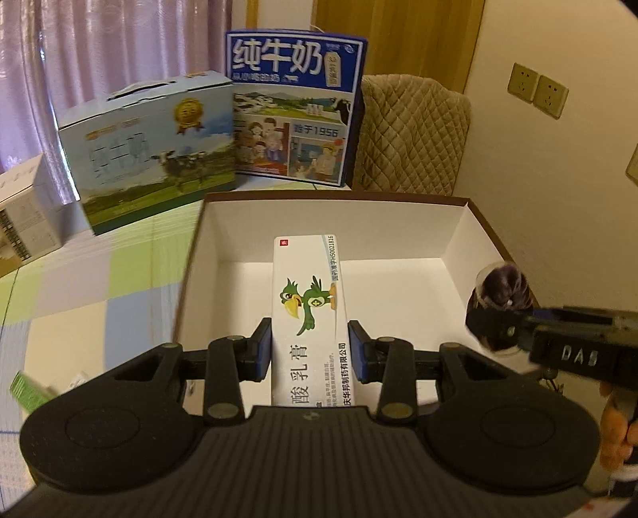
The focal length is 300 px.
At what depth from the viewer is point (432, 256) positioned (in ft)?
1.428

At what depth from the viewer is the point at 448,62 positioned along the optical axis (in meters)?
0.608

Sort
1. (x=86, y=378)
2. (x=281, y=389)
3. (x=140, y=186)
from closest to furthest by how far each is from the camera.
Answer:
1. (x=281, y=389)
2. (x=86, y=378)
3. (x=140, y=186)

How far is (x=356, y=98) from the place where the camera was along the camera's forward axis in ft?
1.406

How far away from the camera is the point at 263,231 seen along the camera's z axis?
0.365m

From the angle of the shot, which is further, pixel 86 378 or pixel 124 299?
pixel 124 299

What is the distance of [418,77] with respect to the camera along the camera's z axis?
1.914ft

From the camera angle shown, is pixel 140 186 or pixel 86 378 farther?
pixel 140 186

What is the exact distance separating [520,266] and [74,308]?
101.7cm

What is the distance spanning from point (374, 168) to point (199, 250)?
50.3 centimetres

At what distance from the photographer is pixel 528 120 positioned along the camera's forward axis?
1.827ft

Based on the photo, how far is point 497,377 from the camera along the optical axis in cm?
7.2

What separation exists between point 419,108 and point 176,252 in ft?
2.027

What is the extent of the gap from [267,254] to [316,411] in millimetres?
341

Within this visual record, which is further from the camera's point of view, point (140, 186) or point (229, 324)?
point (140, 186)

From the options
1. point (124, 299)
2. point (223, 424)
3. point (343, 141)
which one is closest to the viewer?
point (223, 424)

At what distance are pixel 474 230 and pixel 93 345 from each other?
512 millimetres

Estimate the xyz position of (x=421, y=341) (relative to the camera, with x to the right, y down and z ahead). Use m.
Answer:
(0.136, 0.107, 0.340)

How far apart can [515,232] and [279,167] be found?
0.668m

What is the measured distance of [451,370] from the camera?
0.076m

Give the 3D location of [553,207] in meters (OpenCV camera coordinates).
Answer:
(0.618, -0.121, 0.567)

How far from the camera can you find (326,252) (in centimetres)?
16.8

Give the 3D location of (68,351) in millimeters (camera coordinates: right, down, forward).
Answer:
(-309, 122, 270)
